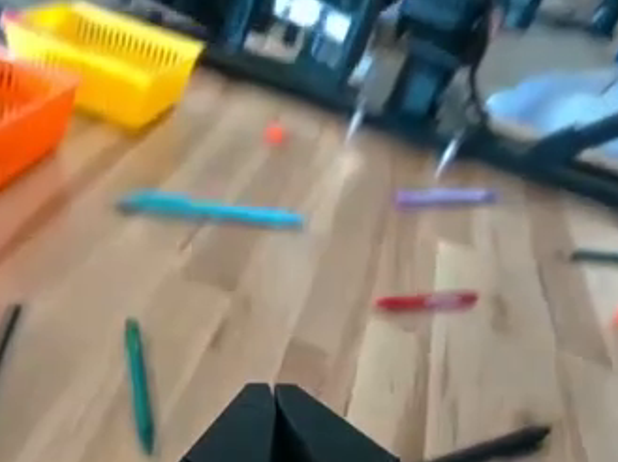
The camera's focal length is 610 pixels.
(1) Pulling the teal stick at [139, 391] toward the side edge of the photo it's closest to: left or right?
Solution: left
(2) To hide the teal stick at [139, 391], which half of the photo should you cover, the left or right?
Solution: left
